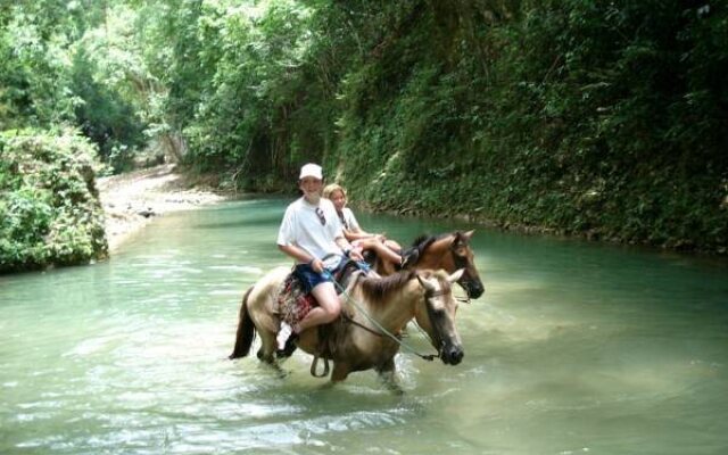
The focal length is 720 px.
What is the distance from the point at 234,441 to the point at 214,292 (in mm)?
7111

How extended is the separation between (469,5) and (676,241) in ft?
40.1

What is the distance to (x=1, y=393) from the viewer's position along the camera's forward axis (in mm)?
7414

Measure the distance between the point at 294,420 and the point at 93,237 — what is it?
40.9 ft

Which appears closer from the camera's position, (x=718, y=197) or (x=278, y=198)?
(x=718, y=197)

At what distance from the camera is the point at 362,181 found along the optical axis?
29719 millimetres

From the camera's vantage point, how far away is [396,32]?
29.7m

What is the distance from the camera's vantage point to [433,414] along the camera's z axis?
6.33 m

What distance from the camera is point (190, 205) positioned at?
36750 millimetres

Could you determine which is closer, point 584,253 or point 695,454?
point 695,454

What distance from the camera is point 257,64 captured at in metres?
36.0

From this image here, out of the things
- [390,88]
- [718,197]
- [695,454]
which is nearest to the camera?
[695,454]

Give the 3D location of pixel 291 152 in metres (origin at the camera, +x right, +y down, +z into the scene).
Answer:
(-4.03, -4.15, 39.97)

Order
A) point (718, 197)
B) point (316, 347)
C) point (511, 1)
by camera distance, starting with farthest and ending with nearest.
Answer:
point (511, 1), point (718, 197), point (316, 347)

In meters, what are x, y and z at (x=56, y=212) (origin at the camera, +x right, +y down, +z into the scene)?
(-7.11, -0.35, 16.58)

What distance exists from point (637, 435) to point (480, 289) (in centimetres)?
300

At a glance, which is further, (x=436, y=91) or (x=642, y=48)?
(x=436, y=91)

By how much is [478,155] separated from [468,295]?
14.9 meters

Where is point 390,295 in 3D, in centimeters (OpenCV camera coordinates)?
(24, 62, 652)

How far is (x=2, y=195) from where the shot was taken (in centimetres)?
1582

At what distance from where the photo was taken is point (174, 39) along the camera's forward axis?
140 ft

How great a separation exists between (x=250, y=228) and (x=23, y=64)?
995 cm

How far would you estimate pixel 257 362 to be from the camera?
27.5 ft
